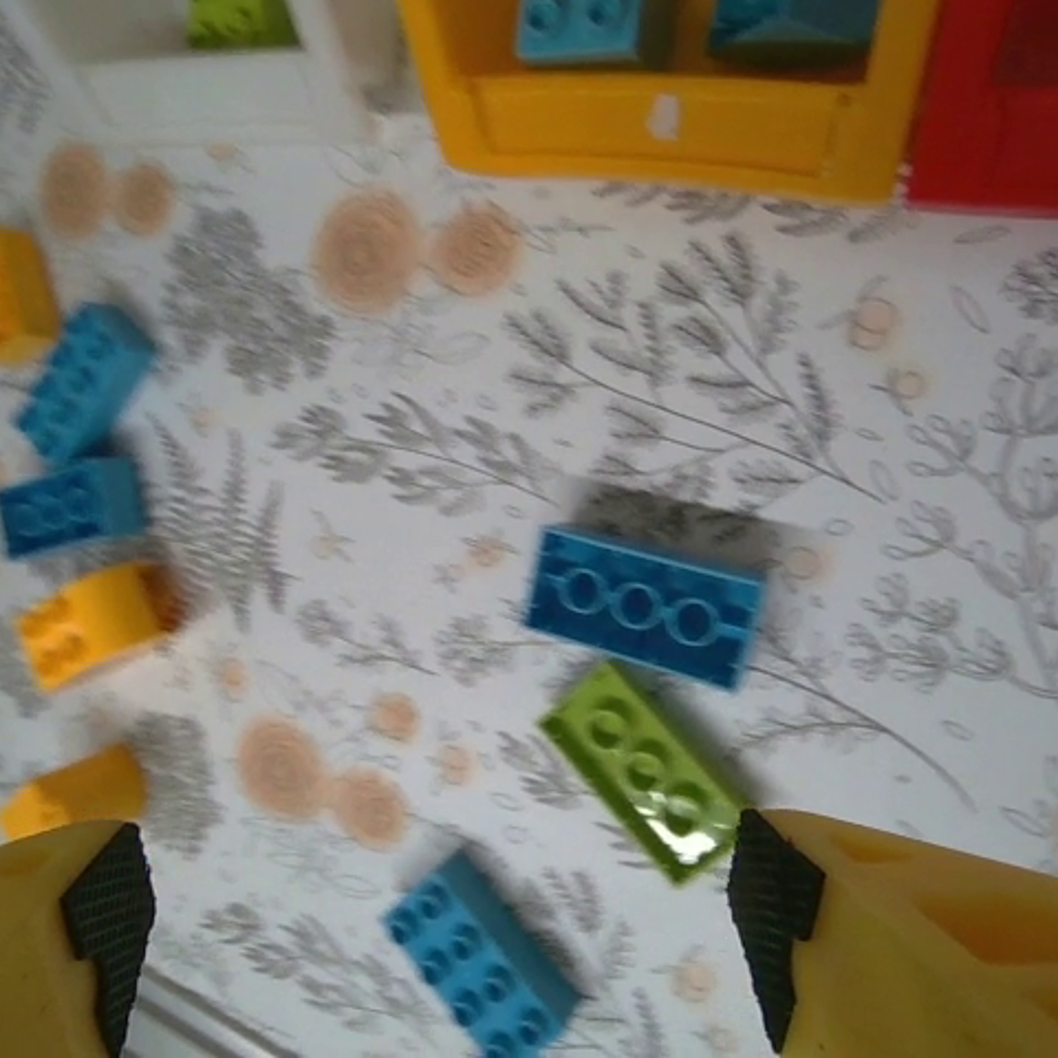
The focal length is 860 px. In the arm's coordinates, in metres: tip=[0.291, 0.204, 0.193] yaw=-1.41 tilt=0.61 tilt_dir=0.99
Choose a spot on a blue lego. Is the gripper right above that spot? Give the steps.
Blue lego: pixel (651, 607)
Spot straight below the gripper: (700, 632)
Gap right in the image ≈ -0.014 m
Gap up in the image ≈ 0.006 m
Image right, in the arm's axes = (cos(yaw), sin(yaw)) = (cos(-1.41), sin(-1.41)) = (0.160, -0.987)
Image up, in the arm's axes = (-sin(yaw), cos(yaw)) = (0.987, 0.160)
Move = gap right × image right + gap up × image up = -0.014 × (0.160, -0.987) + 0.006 × (0.987, 0.160) = (0.004, 0.015) m
Goal = tip + move = (0.291, 0.204) + (0.004, 0.015) = (0.295, 0.219) m
Distance to move = √(0.004² + 0.015²) = 0.016 m
Lined up (within 0.02 m)? 0.016 < 0.02, so yes
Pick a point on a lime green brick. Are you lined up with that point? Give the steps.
Lime green brick: pixel (671, 794)
Spot straight below the gripper: (700, 632)
Gap right in the image ≈ -0.011 m
Gap up in the image ≈ -0.051 m
Image right, in the arm's axes = (cos(yaw), sin(yaw)) = (cos(-1.41), sin(-1.41)) = (0.160, -0.987)
Image up, in the arm's axes = (-sin(yaw), cos(yaw)) = (0.987, 0.160)
Move = gap right × image right + gap up × image up = -0.011 × (0.160, -0.987) + (-0.051) × (0.987, 0.160) = (-0.052, 0.003) m
Goal = tip + move = (0.291, 0.204) + (-0.052, 0.003) = (0.239, 0.207) m
Distance to move = √((-0.052)² + 0.003²) = 0.052 m
Lined up (within 0.02 m)? 0.052 ≥ 0.02, so no
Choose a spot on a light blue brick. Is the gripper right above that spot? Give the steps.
Light blue brick: pixel (102, 358)
Spot straight below the gripper: (700, 632)
Gap right in the image ≈ -0.218 m
Gap up in the image ≈ 0.092 m
Image right, in the arm's axes = (cos(yaw), sin(yaw)) = (cos(-1.41), sin(-1.41)) = (0.160, -0.987)
Image up, in the arm's axes = (-sin(yaw), cos(yaw)) = (0.987, 0.160)
Move = gap right × image right + gap up × image up = -0.218 × (0.160, -0.987) + 0.092 × (0.987, 0.160) = (0.056, 0.230) m
Goal = tip + move = (0.291, 0.204) + (0.056, 0.230) = (0.347, 0.434) m
Distance to move = √(0.056² + 0.230²) = 0.237 m
Lined up (within 0.02 m)? 0.237 ≥ 0.02, so no
